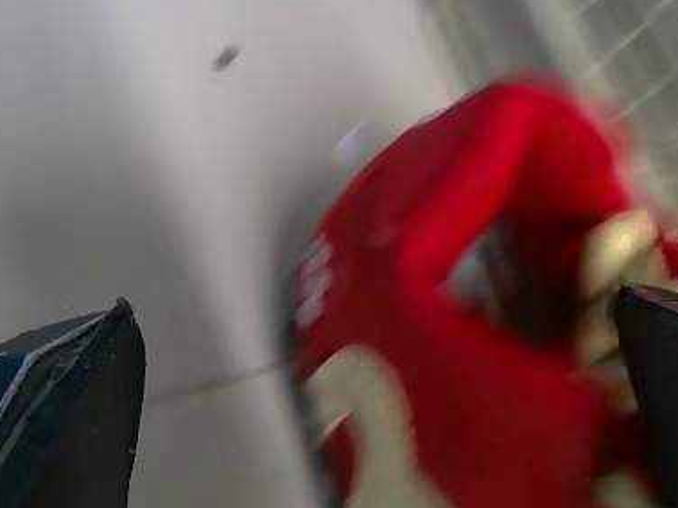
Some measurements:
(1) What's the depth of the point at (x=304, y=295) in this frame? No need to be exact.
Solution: Roughly 15 cm from the viewpoint.
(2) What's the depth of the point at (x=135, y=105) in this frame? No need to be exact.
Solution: Roughly 15 cm from the viewpoint.
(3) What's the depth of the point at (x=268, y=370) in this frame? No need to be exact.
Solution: Roughly 14 cm from the viewpoint.
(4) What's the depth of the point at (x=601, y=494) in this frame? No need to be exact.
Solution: Roughly 9 cm from the viewpoint.
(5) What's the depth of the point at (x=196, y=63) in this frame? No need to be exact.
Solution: Roughly 16 cm from the viewpoint.
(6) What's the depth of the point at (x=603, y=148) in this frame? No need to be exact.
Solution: Roughly 12 cm from the viewpoint.
